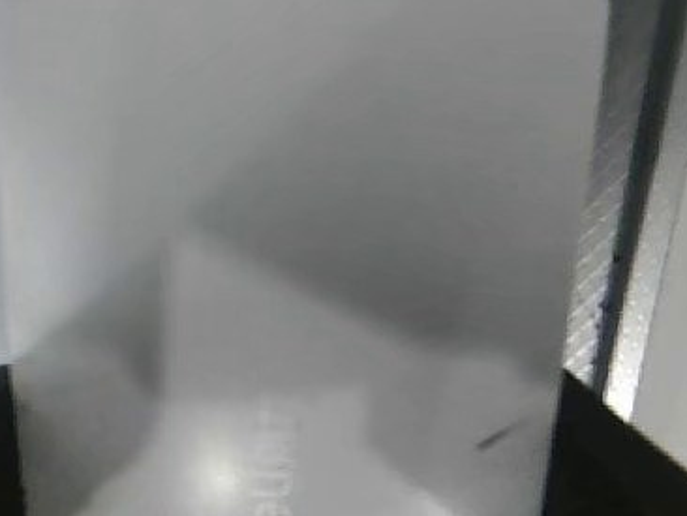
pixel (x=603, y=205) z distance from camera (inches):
5.9
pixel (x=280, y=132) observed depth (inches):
3.6
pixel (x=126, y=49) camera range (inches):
3.5
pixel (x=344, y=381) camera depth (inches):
3.9
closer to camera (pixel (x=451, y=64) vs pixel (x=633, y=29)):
pixel (x=451, y=64)
